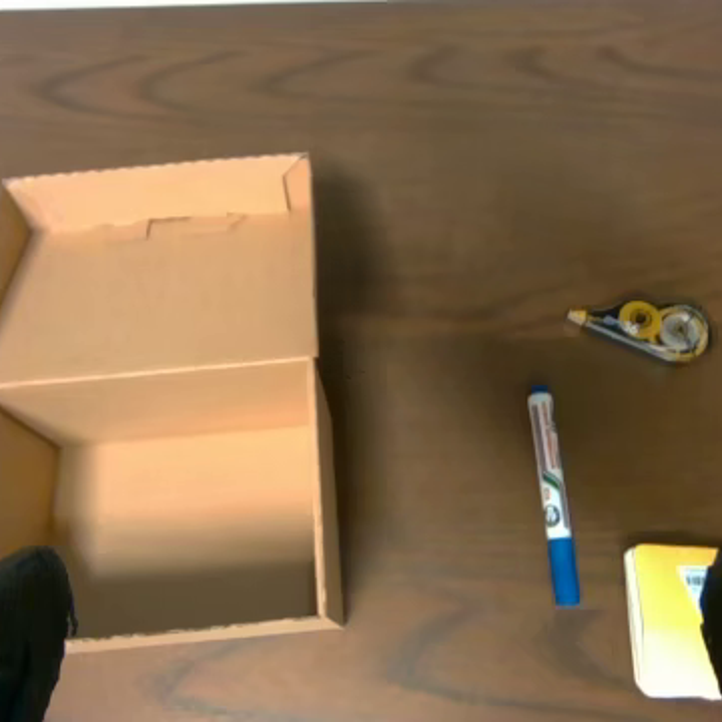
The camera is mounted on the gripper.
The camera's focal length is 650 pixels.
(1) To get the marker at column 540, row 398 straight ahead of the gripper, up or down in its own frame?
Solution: down
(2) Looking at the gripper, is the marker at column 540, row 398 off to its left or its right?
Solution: right
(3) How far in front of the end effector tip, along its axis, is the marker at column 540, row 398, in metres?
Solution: 0.306
